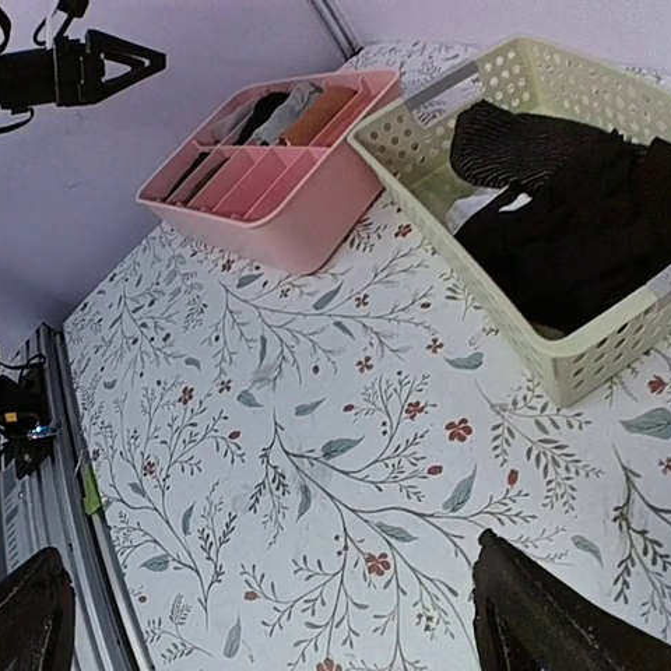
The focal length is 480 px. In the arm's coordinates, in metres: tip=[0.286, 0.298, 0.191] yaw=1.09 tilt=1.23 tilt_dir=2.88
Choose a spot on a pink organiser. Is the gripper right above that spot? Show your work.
Pink organiser: at (299, 210)
Where the gripper would land: (456, 621)
Gap right in the image ≈ -0.038 m
Gap up in the image ≈ 0.312 m
Image right, in the arm's axes = (cos(yaw), sin(yaw)) = (cos(1.09), sin(1.09)) = (0.462, 0.887)
Image up, in the arm's axes = (-sin(yaw), cos(yaw)) = (-0.887, 0.462)
Move = gap right · image right + gap up · image up = -0.038 · (0.462, 0.887) + 0.312 · (-0.887, 0.462) = (-0.294, 0.110) m
Goal = tip + move = (0.286, 0.298) + (-0.294, 0.110) = (-0.008, 0.408) m
Distance to move = √((-0.294)² + 0.110²) = 0.314 m
Lined up (within 0.02 m)? 0.314 ≥ 0.02, so no
